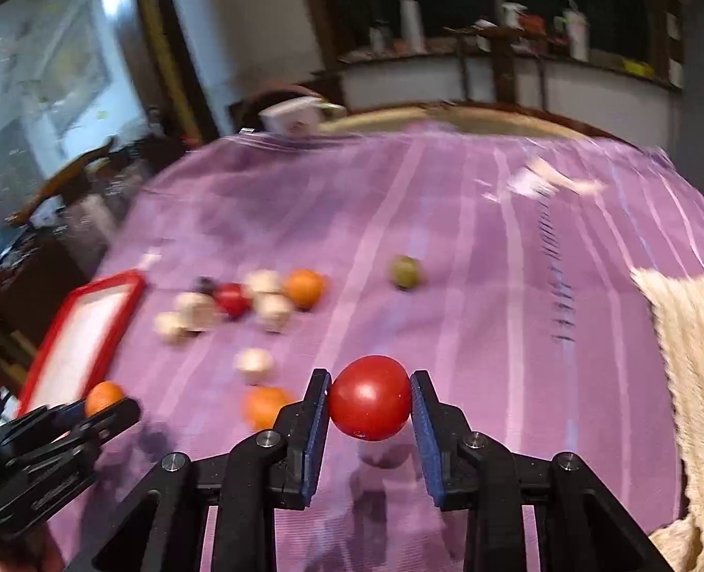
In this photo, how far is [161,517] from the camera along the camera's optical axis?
44 mm

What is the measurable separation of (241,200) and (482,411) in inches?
17.13

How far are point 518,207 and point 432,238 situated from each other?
0.099 metres

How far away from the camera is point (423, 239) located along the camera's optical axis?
29.4cm

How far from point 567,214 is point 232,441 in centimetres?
36.8

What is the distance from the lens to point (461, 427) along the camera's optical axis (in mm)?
81

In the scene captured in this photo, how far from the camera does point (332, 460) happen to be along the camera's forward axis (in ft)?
0.553

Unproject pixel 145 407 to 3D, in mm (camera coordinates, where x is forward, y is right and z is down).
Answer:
(226, -187, 107)

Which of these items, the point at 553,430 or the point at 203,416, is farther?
the point at 203,416

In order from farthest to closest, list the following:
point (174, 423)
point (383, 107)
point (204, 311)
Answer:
point (383, 107) > point (204, 311) > point (174, 423)

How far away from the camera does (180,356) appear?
262mm

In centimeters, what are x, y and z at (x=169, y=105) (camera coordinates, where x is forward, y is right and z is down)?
(127.9, -97.8, -96.0)

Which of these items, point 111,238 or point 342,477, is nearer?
point 342,477

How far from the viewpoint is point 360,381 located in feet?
0.353

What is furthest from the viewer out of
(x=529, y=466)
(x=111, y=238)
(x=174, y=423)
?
(x=111, y=238)

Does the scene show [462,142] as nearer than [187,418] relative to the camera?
No

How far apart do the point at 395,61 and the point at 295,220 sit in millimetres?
1392

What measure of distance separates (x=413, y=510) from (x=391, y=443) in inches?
1.71

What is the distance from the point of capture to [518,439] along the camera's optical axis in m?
0.150

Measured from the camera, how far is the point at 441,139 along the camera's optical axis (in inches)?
18.31

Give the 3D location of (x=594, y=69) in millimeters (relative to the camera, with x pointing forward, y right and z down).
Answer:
(870, 1086, -1014)

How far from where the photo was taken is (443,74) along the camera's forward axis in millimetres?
1235

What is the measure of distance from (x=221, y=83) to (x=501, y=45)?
5.287 ft
